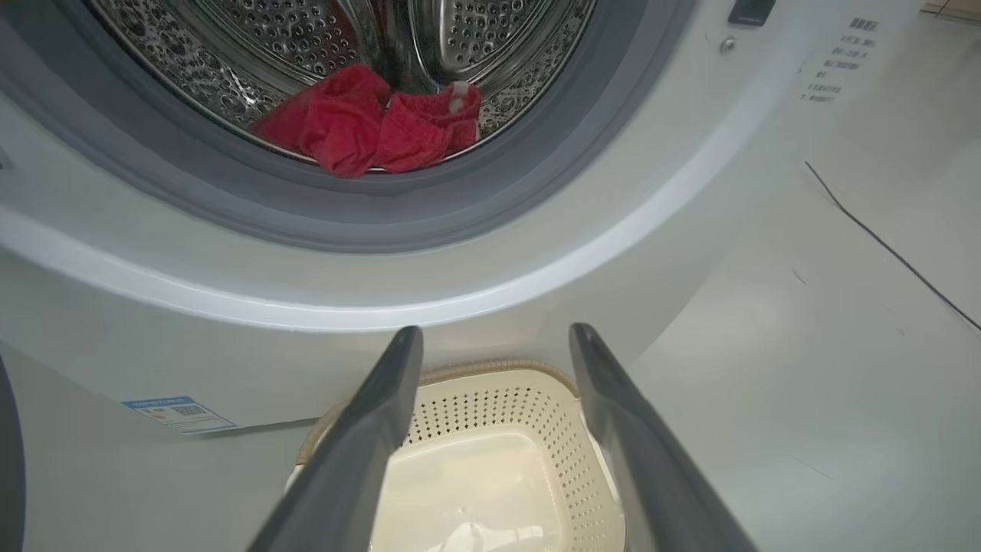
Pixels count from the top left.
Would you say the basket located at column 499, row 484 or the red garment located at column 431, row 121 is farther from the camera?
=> The basket is the more distant one.
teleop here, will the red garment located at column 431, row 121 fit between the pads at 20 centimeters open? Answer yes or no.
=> yes
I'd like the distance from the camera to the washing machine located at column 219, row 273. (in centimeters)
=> Roughly 25.7 centimeters.
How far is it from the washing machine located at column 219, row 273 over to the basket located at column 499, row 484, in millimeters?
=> It comes to 357 millimeters.
